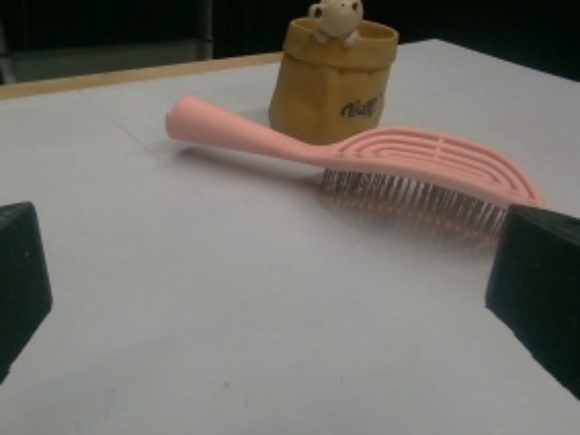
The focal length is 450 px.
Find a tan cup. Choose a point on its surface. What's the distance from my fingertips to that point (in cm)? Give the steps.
Where the fingertips would meet: pixel (265, 227), depth ≈ 10.8 cm
Tan cup: pixel (330, 81), depth ≈ 29.0 cm
Forward = object depth − fingertip depth = 29.0 − 10.8 = 18.2 cm
Right of the fingertips ≈ 5.0 cm
Down from the fingertips ≈ -10.3 cm
Total distance = √(forward² + right² + down²) = √(18.2² + 5.0² + (-10.3)²) = 21.5 cm
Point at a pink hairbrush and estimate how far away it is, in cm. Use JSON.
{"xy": [398, 169], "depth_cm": 24.1}
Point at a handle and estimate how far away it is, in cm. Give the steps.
Position in the image: (199, 124)
Edges: (169, 114), (297, 140)
Apparent size = √((297 − 169)² + (140 − 114)²) = 131 px
Actual size ≈ 8.3 cm
Depth = focal length × actual size ÷ apparent size = 450 × 8.3 ÷ 131 = 28.5 cm
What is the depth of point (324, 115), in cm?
30.1
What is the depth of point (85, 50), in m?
1.59
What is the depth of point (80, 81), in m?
0.42
